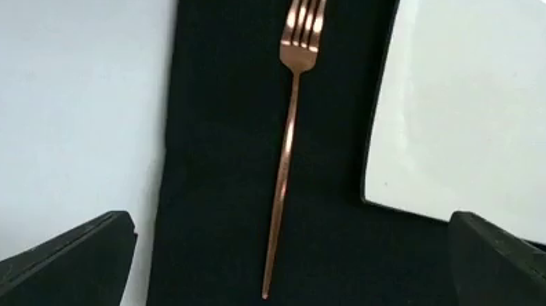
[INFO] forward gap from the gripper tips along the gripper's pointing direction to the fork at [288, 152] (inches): 6.3
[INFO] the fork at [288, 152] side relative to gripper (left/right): left
